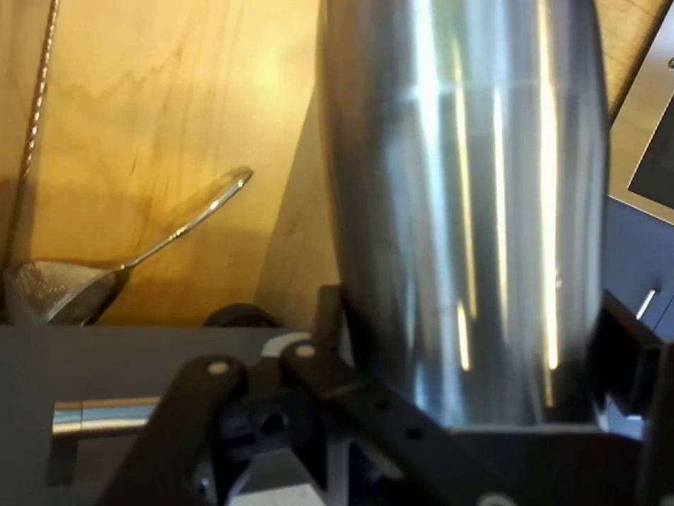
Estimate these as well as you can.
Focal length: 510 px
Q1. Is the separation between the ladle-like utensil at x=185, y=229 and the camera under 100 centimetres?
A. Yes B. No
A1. A

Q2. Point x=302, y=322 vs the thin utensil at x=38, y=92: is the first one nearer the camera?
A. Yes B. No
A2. B

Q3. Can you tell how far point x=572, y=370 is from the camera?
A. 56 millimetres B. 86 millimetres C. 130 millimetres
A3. C

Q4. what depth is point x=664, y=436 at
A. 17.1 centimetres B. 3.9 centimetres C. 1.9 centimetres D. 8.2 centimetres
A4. D

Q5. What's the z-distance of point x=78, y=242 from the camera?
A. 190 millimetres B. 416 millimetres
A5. B

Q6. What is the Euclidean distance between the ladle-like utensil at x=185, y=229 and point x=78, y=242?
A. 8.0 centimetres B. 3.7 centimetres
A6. A

